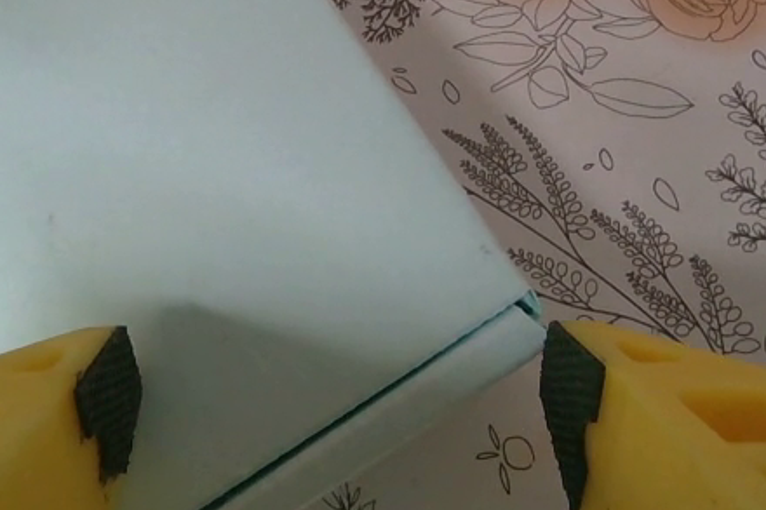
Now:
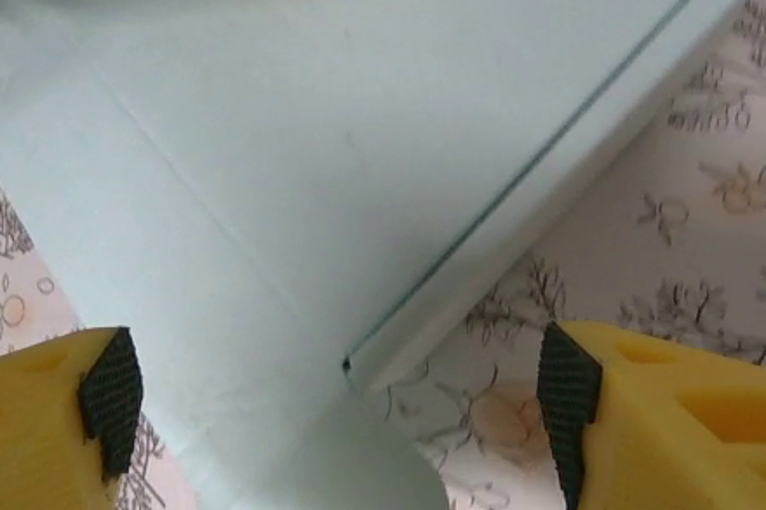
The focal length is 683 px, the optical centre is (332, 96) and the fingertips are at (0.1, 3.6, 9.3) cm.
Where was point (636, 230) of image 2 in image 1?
[472, 470]
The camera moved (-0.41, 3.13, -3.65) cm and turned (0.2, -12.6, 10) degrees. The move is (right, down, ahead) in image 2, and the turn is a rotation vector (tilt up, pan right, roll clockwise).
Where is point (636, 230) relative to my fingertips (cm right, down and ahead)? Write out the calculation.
In image 1: (472, 470)
Lens distortion: small
Without the rotation = (472, 470) rotated by (-0.2, 12.6, -10) degrees = (710, 459)
Shift in y = 459 - 230 = 229 px
Pixels from centre = 459 - 96 = 363 px
Depth = (focal length * move down - pixels from centre * move ahead) / shift = (683 * 3.13 - 363 * (-3.65)) / 229 = (2137.79 - (-1324.95)) / 229 = 3462.74 / 229 = 15.1 cm
Right of the camera = (x - centre x) * depth / focal length = (636 - 332) * 15.1 / 683 = 6.7 cm
Down from the camera = (y - centre y) * depth / focal length = (230 - 96) * 15.1 / 683 = 3.0 cm
Offset = (right, down, depth) - fingertips = (6.7, 3.0, 15.1) - (0.1, 3.6, 9.3) = (6.6, -0.6, 5.8) cm
Is that point where the fingertips would close? no
